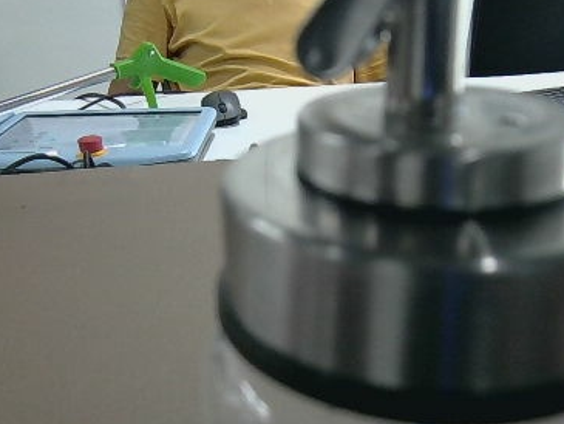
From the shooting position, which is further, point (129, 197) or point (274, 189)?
point (129, 197)

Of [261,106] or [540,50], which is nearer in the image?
[540,50]

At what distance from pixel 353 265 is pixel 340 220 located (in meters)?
0.03

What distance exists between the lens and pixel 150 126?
1.04 m

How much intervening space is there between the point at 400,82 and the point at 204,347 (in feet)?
0.56

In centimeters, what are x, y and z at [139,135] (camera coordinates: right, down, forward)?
(-19.4, -10.5, 100.6)

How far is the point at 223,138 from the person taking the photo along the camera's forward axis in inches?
40.57

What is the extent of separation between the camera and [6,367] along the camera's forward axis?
0.37 m

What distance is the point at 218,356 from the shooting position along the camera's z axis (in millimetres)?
343

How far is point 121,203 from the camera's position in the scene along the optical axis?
567 mm

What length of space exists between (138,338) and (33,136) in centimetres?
67.9

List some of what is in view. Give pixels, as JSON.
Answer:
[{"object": "brushed metal collar", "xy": [447, 285]}]

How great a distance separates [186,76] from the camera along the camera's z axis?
3.802 ft

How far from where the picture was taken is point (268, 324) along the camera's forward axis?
298mm

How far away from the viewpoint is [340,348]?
0.28 metres

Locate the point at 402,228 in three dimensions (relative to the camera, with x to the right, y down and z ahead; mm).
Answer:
(48, 6, 282)

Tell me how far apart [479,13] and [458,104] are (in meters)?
0.45

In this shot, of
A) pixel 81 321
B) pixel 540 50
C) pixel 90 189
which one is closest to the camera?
pixel 81 321
